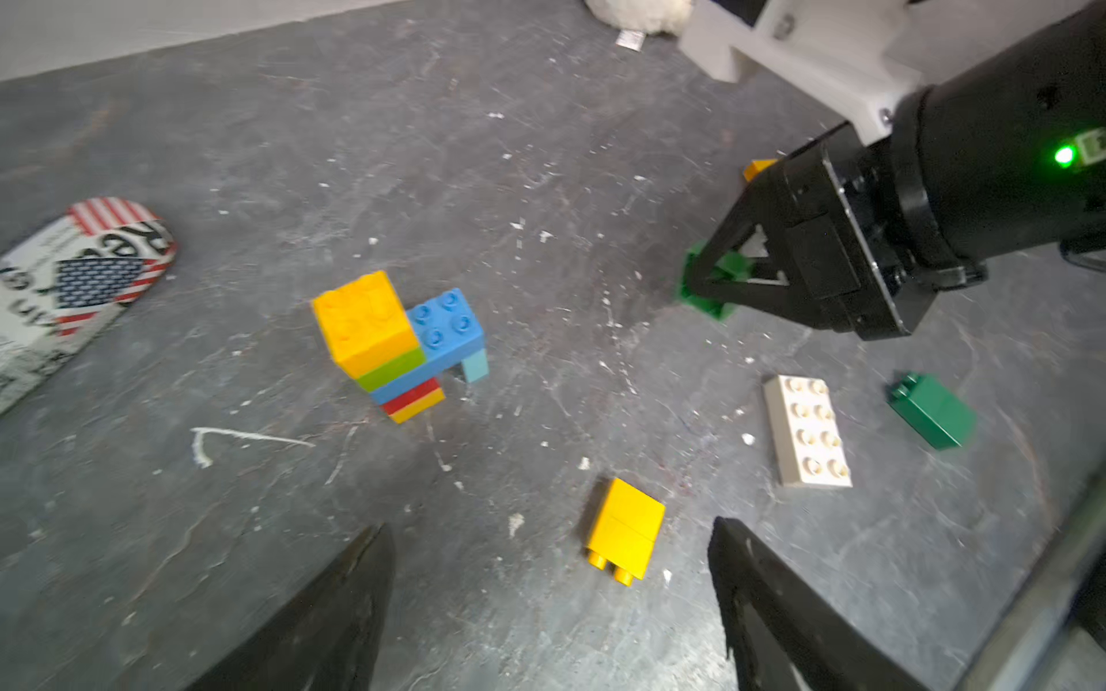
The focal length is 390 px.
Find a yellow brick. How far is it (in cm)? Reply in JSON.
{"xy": [626, 528], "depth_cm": 21.2}
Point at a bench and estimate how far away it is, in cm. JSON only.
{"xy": [539, 150], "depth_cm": 35.6}
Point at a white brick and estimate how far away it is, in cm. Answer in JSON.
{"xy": [808, 440], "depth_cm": 23.9}
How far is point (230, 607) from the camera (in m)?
0.192
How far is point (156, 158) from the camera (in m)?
0.309
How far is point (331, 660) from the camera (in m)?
0.078
